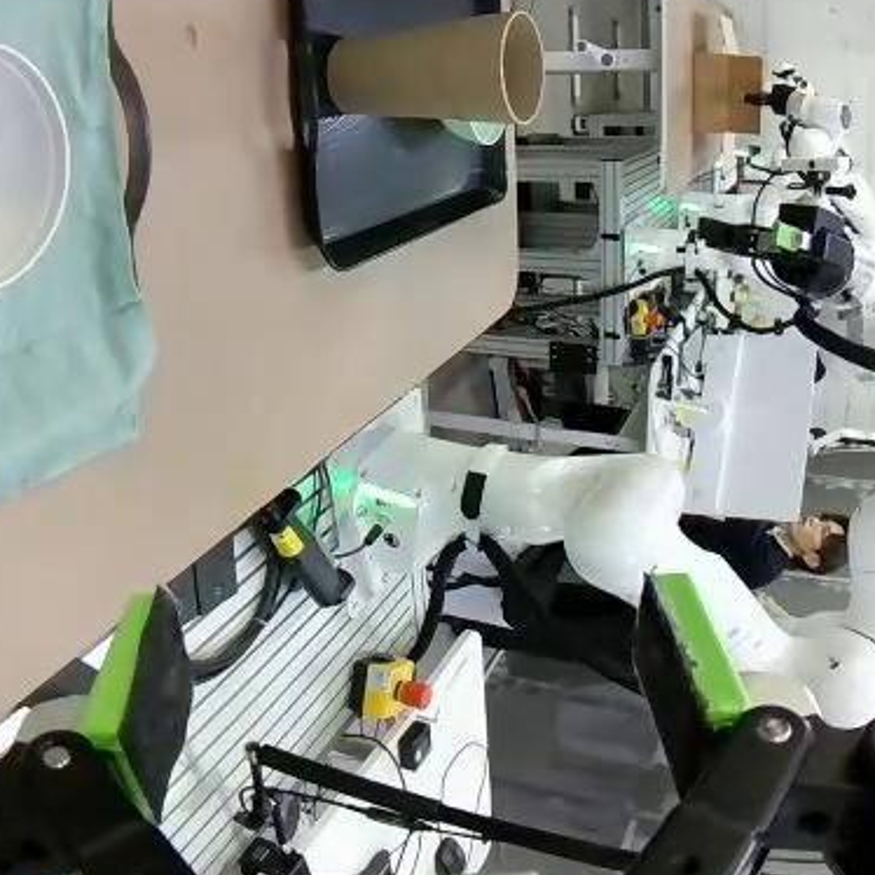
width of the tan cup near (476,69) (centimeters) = 7
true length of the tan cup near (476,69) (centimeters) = 17
